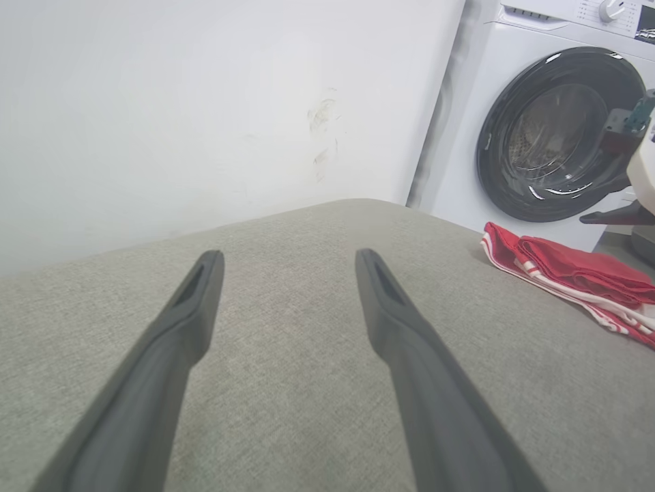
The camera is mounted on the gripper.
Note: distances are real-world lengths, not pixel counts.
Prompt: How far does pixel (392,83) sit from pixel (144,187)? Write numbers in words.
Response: sixty-three centimetres

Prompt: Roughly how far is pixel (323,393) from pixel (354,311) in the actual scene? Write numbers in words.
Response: eight centimetres

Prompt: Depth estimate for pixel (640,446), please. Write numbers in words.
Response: twenty-one centimetres

